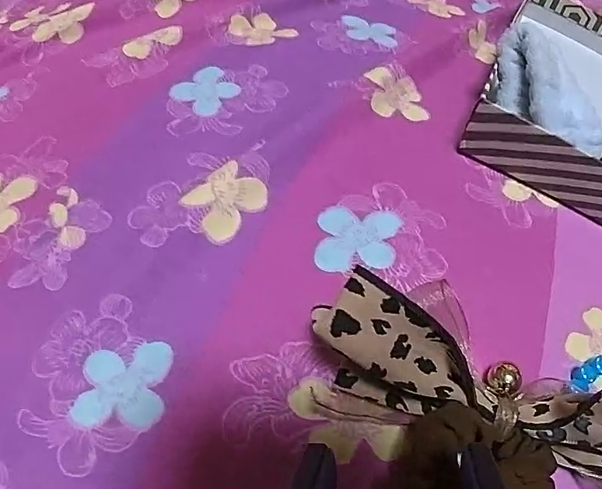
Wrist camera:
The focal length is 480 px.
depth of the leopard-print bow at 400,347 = 144 millimetres
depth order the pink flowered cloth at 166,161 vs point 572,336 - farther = the pink flowered cloth at 166,161
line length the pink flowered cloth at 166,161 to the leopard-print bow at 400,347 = 145 millimetres
